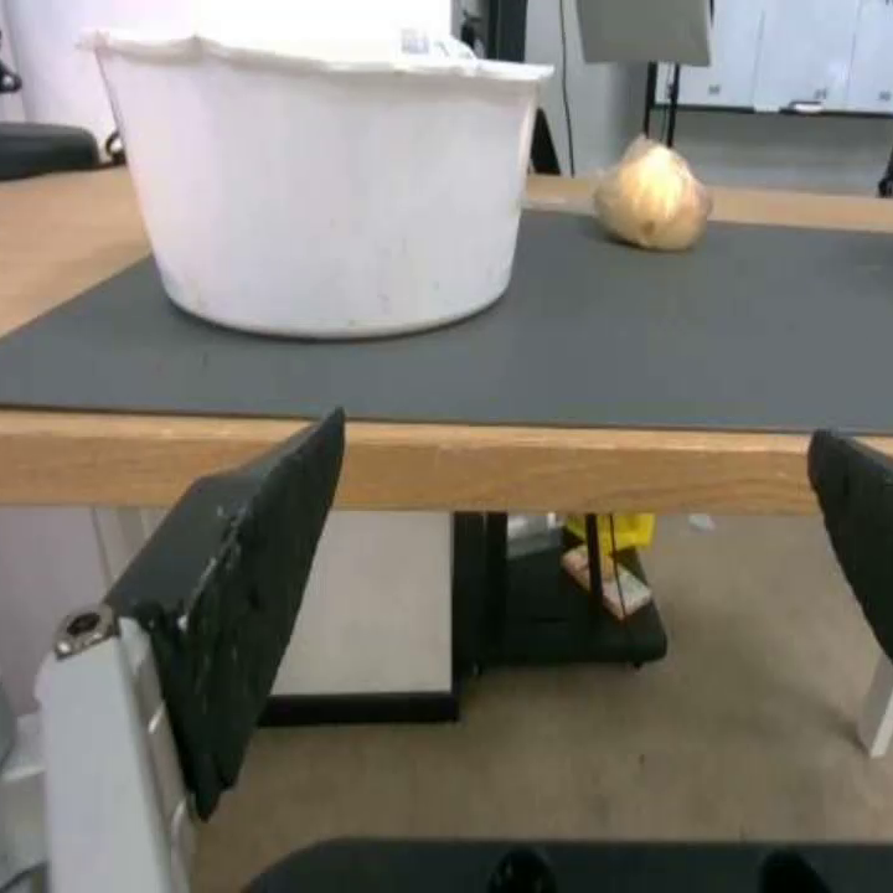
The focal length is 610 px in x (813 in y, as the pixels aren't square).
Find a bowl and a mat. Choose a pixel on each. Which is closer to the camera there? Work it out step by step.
Bowl: pixel (325, 186), depth ≈ 26.3 cm
Mat: pixel (677, 335), depth ≈ 34.6 cm
Compare the depths: 26.3 < 34.6
Answer: bowl
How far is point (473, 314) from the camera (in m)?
0.35
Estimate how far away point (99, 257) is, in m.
0.40
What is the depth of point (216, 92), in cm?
24.2
